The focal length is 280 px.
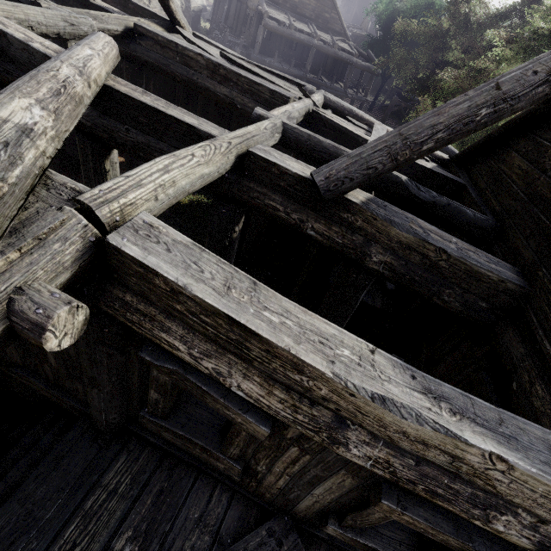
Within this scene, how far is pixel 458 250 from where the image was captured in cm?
363

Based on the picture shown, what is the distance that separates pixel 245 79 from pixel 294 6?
2332cm

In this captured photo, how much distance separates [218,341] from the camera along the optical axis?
2.00 meters

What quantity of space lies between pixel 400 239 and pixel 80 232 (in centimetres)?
347

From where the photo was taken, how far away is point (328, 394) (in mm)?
1897

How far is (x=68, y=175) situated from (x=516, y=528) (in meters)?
13.5

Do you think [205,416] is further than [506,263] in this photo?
No

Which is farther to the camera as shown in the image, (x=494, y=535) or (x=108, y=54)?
(x=108, y=54)

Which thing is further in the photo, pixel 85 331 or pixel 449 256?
pixel 449 256

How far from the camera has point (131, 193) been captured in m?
2.13

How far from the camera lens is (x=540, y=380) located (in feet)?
9.60

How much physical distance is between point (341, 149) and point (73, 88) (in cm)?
386

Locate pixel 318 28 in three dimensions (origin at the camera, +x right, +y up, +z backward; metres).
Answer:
(3.73, 21.15, -23.62)

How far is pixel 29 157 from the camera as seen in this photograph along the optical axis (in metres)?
1.67

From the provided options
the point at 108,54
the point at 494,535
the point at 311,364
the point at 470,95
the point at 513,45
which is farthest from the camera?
the point at 513,45

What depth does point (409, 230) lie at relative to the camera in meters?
3.59

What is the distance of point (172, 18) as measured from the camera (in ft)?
25.6

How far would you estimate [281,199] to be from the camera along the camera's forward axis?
3.89 m

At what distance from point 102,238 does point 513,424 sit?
10.4 ft

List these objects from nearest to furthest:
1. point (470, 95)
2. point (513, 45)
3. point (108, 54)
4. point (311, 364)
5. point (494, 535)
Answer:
1. point (311, 364)
2. point (494, 535)
3. point (470, 95)
4. point (108, 54)
5. point (513, 45)

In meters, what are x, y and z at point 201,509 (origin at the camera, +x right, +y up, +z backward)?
(-0.91, -2.88, -3.39)

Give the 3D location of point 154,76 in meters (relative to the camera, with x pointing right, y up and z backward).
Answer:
(-4.40, 7.25, -10.02)

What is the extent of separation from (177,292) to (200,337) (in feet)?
1.35
